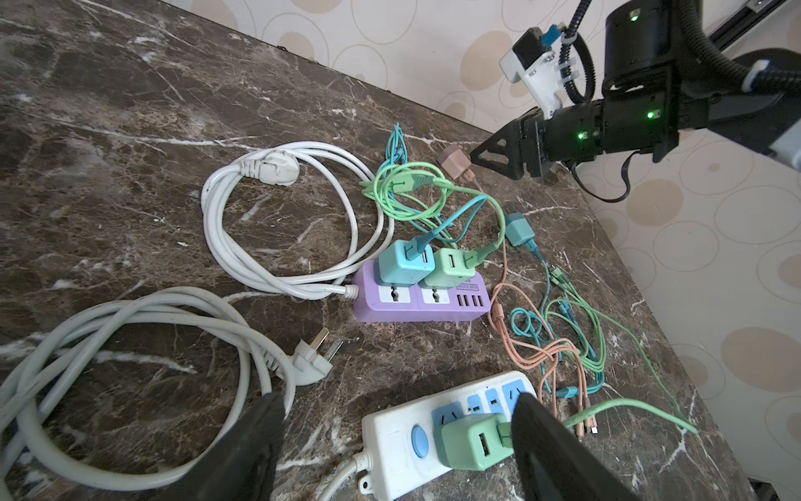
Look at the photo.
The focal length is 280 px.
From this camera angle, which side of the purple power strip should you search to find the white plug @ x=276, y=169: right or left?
left
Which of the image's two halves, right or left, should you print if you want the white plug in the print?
left
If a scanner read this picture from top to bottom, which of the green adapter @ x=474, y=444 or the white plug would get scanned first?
the white plug
